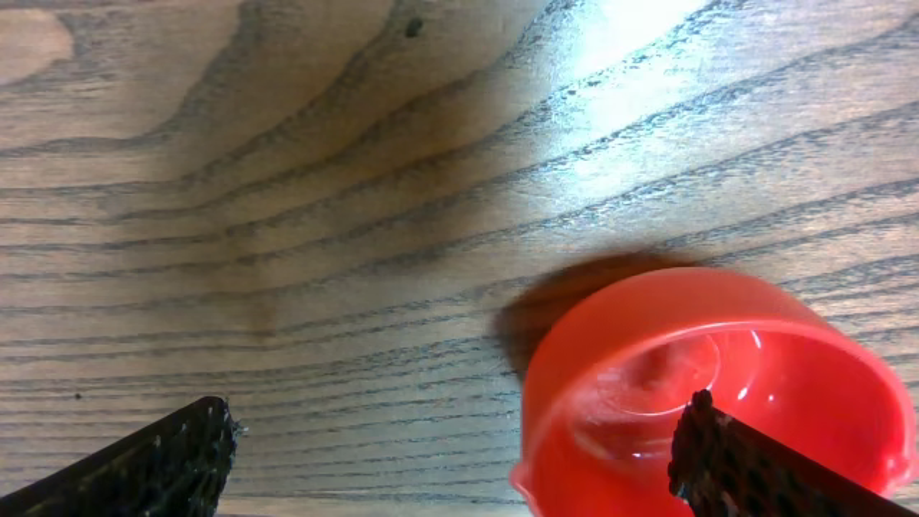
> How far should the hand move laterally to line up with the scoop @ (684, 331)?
That's 3.6 cm right.
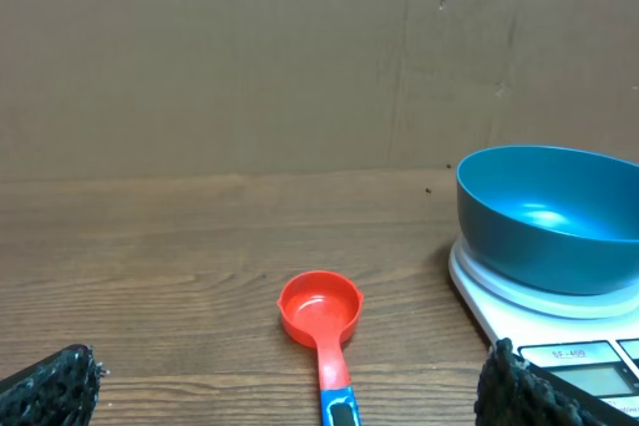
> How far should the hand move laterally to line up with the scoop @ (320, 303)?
That's 2.1 cm right.
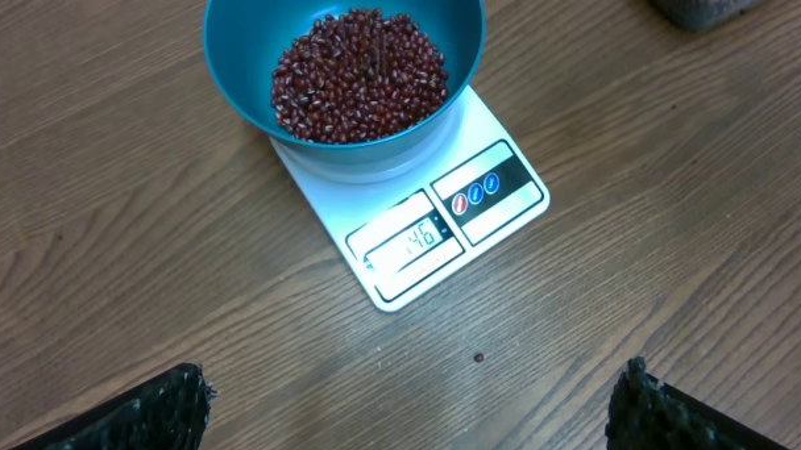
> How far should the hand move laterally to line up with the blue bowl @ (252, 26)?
That's 10.9 cm left.
